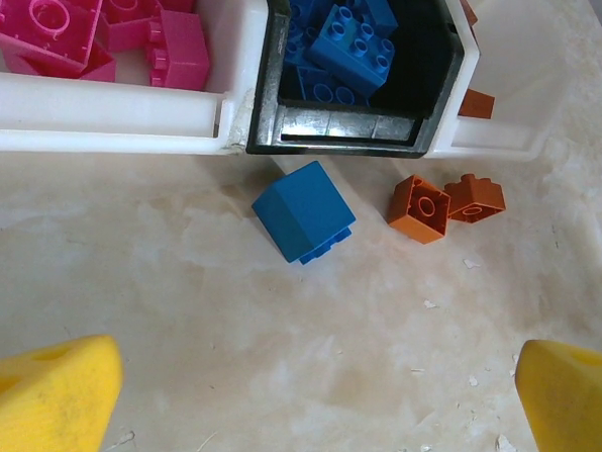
If the orange-brown lego at 419,205 is tapped gently on its right side as the camera sees it, so it shifts a bit, are the square blue plastic brick at 303,210 and the orange-brown lego at 419,205 further apart or closer together afterwards?
closer together
Which direction word would mislead someone about where the pink brick at 49,12 is relative to the blue lego at 347,49, right or left?
right
If the pink brick at 49,12 were shoved straight away from the blue lego at 347,49, which way would it slide in the camera's view, right or left?
left
A rope from the camera is just long enough to reach the pink brick at 49,12. Would it reach the orange-brown lego at 419,205 too?
no
If the orange-brown lego at 419,205 drifted to the right in the image, would it gain clearance from the square blue plastic brick at 303,210?
yes
If the only one of the orange-brown lego at 419,205 and the pink brick at 49,12 left unmoved is the one nearest the lens, is the orange-brown lego at 419,205 left unmoved?
no
